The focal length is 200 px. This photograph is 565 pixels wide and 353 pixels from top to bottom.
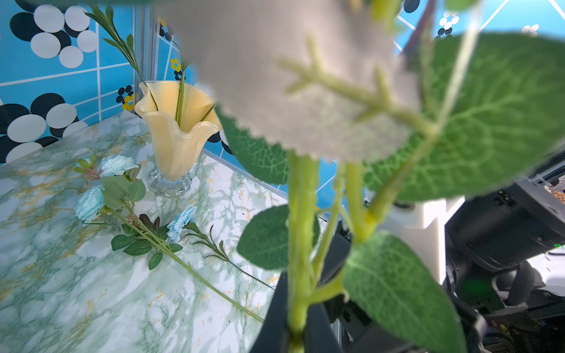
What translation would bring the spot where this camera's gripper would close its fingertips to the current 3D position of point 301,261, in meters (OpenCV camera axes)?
(0.003, -0.020, -0.028)

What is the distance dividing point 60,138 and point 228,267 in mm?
459

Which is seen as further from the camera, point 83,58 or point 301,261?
point 83,58

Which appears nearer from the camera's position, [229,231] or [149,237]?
[149,237]

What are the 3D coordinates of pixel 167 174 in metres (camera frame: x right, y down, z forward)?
(-0.282, 0.018, 0.446)

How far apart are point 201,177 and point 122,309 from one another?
0.304 metres

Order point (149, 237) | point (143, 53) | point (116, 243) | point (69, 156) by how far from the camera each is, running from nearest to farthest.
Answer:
point (116, 243) → point (149, 237) → point (69, 156) → point (143, 53)

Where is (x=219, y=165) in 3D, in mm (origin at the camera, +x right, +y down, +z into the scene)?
(-228, -2, 618)

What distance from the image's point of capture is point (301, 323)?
0.213 ft

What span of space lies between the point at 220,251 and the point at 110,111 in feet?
1.503

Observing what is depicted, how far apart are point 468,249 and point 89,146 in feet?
2.270

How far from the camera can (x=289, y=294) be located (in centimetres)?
7.1

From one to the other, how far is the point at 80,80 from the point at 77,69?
0.080 feet

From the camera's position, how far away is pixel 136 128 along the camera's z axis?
554 millimetres

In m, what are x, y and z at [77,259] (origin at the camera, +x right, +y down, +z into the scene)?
(-0.363, 0.150, 0.335)

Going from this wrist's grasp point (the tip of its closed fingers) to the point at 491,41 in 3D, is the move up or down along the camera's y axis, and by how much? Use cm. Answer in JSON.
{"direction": "up", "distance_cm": 7.7}

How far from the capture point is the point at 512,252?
14.5cm

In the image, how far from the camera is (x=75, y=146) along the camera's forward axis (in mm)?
444

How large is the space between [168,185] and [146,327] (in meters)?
0.266

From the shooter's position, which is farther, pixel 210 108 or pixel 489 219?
pixel 210 108

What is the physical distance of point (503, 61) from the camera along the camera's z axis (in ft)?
0.146

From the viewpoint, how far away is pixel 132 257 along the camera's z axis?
37.2cm

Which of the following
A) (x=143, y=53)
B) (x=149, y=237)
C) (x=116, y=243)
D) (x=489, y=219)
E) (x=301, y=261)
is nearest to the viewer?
(x=301, y=261)

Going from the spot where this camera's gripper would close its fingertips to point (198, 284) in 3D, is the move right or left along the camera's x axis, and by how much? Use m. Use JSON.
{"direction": "left", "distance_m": 0.188}

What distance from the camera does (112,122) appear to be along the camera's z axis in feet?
1.731

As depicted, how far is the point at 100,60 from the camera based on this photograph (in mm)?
436

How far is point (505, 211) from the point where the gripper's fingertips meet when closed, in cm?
16.5
